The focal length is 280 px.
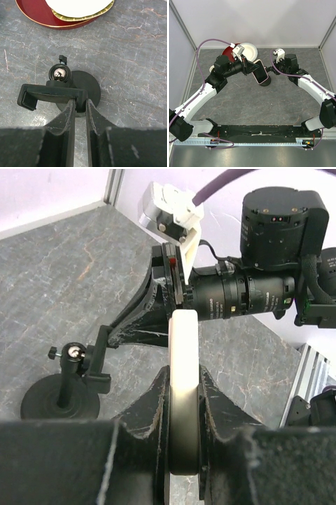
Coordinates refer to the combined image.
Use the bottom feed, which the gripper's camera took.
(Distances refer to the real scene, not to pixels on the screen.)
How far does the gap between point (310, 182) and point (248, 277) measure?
46.0 cm

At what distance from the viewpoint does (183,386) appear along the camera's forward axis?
0.110 meters

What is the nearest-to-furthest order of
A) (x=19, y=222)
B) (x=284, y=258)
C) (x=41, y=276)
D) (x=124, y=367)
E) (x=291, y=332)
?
(x=284, y=258) → (x=124, y=367) → (x=41, y=276) → (x=19, y=222) → (x=291, y=332)

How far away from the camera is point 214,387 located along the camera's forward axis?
0.360 feet

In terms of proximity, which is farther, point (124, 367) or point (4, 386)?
point (124, 367)

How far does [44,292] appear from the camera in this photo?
0.554 meters

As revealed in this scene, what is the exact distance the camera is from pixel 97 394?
0.462 meters

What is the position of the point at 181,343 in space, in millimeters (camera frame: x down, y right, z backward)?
(3, 6, -118)

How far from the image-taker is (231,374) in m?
0.608

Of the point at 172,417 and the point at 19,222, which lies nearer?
the point at 172,417

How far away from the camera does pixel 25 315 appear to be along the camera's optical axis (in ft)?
1.679

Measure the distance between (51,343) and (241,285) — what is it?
36.7 centimetres

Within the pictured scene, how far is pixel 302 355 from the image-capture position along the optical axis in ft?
2.425

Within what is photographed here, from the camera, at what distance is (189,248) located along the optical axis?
0.234m

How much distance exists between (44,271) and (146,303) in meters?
0.398

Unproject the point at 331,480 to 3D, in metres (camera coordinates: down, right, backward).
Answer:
(0.016, 0.018, -0.029)

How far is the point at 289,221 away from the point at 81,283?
1.582 feet
